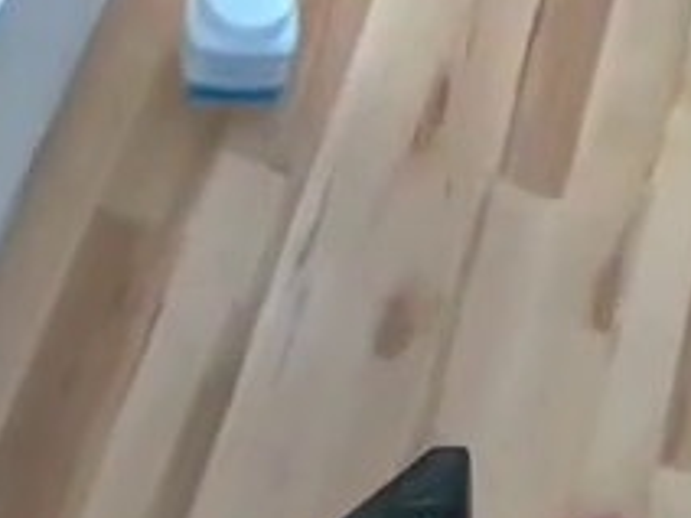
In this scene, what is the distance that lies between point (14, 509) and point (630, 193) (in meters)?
0.353

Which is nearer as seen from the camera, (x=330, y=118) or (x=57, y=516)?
(x=57, y=516)

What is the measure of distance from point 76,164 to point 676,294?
12.57 inches

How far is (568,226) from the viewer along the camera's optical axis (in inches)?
22.57

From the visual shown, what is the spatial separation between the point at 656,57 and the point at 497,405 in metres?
0.240

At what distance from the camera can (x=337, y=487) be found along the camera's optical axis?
19.96 inches

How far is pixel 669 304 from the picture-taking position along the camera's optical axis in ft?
1.875

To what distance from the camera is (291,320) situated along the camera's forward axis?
0.527 m

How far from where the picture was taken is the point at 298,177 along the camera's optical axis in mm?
549

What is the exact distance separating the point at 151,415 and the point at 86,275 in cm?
7.2

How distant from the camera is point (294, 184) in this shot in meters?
0.548

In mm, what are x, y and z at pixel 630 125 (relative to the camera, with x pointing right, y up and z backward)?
(166, 78, -601)

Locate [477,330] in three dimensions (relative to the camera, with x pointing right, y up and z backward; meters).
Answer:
(0.069, -0.037, -0.545)

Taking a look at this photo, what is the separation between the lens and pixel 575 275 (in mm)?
565

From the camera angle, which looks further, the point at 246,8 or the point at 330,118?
the point at 330,118

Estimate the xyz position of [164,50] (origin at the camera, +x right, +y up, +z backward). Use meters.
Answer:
(-0.087, 0.103, -0.555)

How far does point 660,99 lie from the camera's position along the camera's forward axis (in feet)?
2.004

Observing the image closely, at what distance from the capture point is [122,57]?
54.8 centimetres

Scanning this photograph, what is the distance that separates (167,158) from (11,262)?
8.7 cm

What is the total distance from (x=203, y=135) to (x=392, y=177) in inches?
3.80
